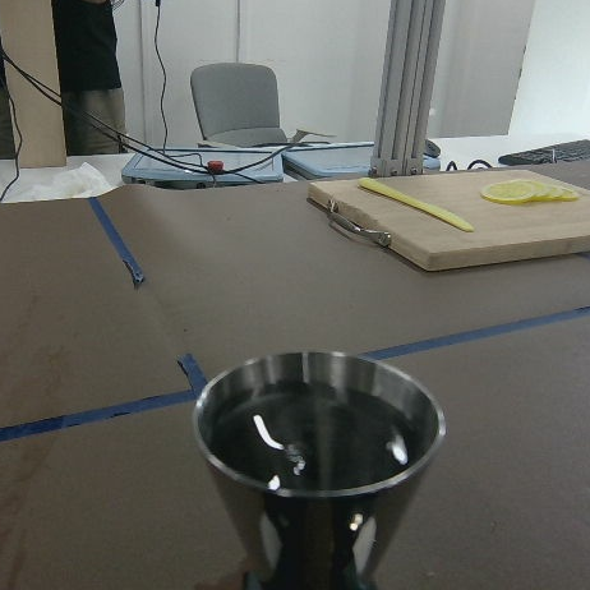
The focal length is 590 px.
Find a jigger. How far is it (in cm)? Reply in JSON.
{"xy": [318, 442], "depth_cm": 21.4}
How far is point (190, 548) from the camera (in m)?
0.23
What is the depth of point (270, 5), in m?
2.57
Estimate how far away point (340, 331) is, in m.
0.40
